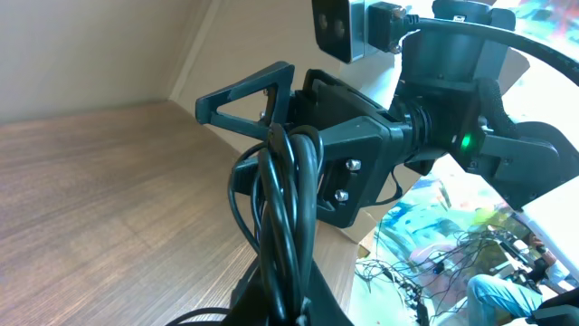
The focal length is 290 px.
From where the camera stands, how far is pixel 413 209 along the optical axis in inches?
95.45

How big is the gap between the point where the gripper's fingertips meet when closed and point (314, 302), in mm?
34

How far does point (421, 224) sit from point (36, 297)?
8.267 ft

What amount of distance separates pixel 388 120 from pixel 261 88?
9.3 cm

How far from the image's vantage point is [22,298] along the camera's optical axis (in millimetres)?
376

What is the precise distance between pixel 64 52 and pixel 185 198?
15.11 inches

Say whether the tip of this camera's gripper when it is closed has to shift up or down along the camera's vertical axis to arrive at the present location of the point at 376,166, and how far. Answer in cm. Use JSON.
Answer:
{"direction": "up", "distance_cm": 3.2}

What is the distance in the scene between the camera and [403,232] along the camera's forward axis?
2506 millimetres

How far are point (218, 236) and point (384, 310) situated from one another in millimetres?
1917

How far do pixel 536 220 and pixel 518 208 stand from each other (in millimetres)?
19

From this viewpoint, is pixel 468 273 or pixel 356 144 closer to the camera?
pixel 356 144

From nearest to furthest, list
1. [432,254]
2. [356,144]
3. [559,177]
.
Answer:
[356,144] < [559,177] < [432,254]

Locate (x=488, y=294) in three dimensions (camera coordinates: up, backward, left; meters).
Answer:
(-0.656, -1.454, -0.994)

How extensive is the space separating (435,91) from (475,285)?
1.719 metres

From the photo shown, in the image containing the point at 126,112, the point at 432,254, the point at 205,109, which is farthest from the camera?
the point at 432,254

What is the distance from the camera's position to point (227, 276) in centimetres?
57.4

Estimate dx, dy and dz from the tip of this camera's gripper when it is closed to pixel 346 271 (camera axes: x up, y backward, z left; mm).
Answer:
(-260, -704, -154)

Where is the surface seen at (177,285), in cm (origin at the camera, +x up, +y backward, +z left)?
(-21.1, -50.4, 19.4)

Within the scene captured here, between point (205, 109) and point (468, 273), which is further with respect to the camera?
point (468, 273)

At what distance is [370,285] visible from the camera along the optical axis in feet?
7.341

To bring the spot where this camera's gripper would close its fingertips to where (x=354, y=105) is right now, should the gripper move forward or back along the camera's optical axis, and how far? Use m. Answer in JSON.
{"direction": "forward", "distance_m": 0.084}

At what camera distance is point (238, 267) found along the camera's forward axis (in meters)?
0.606

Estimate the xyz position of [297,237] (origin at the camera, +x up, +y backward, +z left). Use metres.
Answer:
(-0.018, -0.072, -0.002)

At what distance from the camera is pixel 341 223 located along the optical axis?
0.174 meters

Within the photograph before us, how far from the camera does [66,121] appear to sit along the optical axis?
2.137 feet

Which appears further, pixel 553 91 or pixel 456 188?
pixel 456 188

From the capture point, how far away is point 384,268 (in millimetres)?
2461
